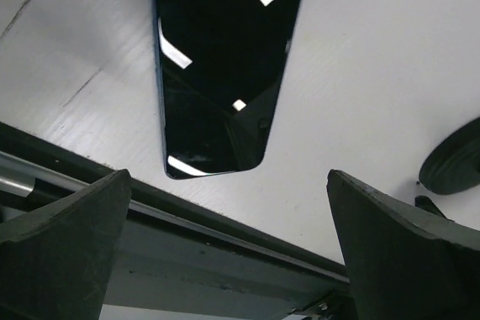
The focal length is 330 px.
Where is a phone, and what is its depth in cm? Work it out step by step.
Location: (226, 60)
Edges: (157, 63), (285, 66)
Size in the image = √((285 - 157)² + (66 - 63)²) = 128 px
True size ≈ 7.2 cm
Depth = focal length × true size / size in the image = 330 × 7.2 / 128 = 18.6 cm
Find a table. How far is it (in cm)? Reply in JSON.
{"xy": [398, 31], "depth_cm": 20.0}
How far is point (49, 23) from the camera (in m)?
0.14
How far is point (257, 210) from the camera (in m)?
0.30
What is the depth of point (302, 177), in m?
0.28
